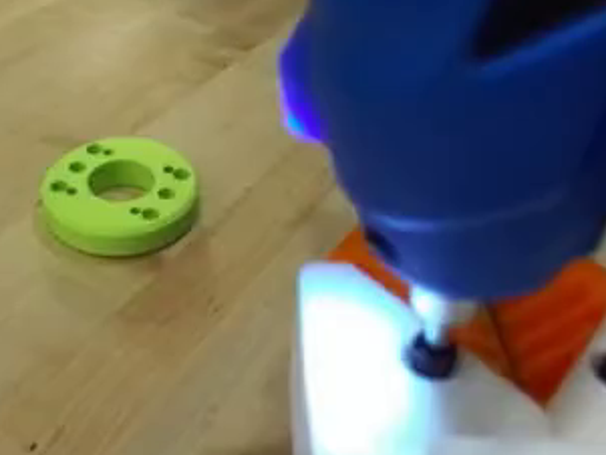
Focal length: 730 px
What distance is the blue screwdriver @ (514, 37) from the camera at?
[A] 0.095 meters
[B] 0.205 meters

[A]

Looking at this photo, what's the depth of the surface at (93, 407)?
[A] 0.121 meters
[B] 0.327 meters
[C] 0.537 meters
[D] 0.199 meters

[B]

Given the surface at (586, 139) and the surface at (115, 192), return the one farther from the camera.
[A] the surface at (586, 139)
[B] the surface at (115, 192)

[B]

Give me the depth of the surface at (445, 99).
[A] 0.057 meters
[B] 0.101 meters

[B]

whether the surface at (57, 109) is farther from the viewer than the surface at (556, 3)
[A] Yes
[B] No

[A]

How much distance separates the camera from the surface at (113, 403)?
[A] 0.204 meters
[B] 0.330 meters

[B]

